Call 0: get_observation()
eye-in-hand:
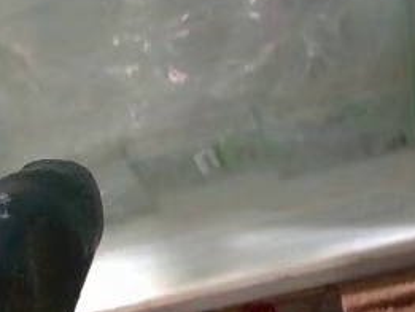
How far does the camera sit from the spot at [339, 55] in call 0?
About 45.2cm
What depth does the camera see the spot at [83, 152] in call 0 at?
About 51.8cm
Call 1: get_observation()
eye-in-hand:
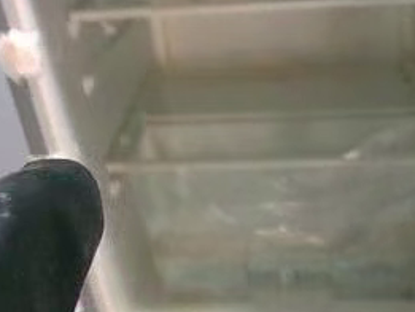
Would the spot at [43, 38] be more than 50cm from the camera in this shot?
Yep
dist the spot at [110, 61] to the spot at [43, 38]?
About 17.4cm
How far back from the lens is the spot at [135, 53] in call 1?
About 86.7cm
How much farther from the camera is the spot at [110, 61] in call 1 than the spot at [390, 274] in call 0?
30.9cm
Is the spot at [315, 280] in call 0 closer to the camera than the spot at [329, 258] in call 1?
Yep
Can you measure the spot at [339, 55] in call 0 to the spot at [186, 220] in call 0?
About 18.2cm
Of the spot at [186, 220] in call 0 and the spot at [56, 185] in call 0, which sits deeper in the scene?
The spot at [186, 220] in call 0
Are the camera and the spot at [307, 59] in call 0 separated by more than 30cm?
Yep
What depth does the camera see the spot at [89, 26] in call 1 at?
About 70.8cm
